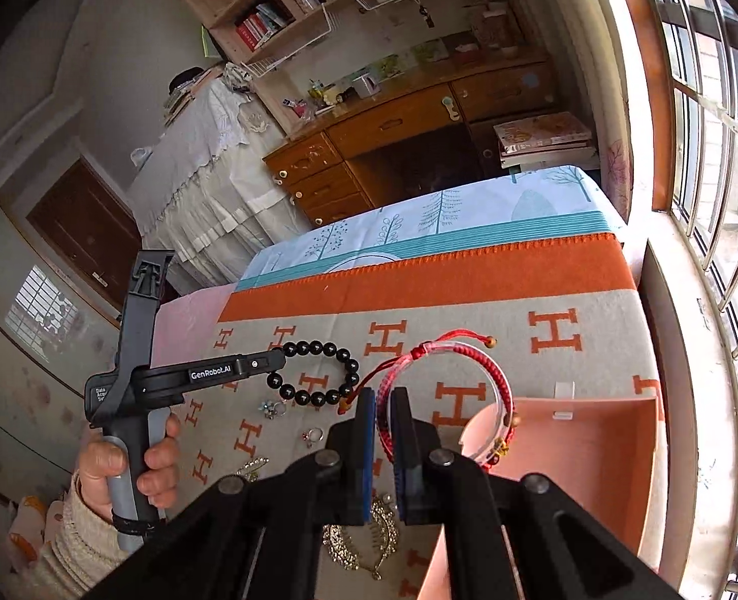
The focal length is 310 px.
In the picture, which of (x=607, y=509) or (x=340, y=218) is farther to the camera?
(x=340, y=218)

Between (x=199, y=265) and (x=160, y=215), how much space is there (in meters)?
0.471

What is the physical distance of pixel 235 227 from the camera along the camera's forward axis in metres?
1.456

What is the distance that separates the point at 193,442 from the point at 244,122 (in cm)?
138.4

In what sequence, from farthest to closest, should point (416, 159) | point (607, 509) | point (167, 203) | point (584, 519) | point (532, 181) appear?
point (167, 203), point (416, 159), point (532, 181), point (607, 509), point (584, 519)

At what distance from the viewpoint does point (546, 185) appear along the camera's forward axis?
0.355 m

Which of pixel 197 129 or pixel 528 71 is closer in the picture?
pixel 528 71

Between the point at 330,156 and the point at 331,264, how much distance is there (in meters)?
0.835

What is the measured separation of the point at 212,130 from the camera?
1197 millimetres

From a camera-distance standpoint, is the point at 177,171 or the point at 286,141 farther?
the point at 177,171

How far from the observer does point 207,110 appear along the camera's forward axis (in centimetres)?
115.1

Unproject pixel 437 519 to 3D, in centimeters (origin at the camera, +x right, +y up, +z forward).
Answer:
(1.7, -5.6, 6.3)

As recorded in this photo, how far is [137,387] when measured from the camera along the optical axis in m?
0.149

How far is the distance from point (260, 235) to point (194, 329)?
694mm

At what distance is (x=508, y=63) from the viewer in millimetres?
662

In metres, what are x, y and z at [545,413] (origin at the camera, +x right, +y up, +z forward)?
(0.119, -0.076, 0.176)

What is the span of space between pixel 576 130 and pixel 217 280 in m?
1.983

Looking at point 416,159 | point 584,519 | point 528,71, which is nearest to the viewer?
point 584,519

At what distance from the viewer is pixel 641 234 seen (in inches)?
20.40

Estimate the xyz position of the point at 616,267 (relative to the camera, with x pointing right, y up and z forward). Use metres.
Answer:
(0.242, 0.036, 0.234)

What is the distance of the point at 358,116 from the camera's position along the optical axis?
97.0cm

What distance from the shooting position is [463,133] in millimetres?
980

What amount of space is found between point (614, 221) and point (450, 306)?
36.6cm
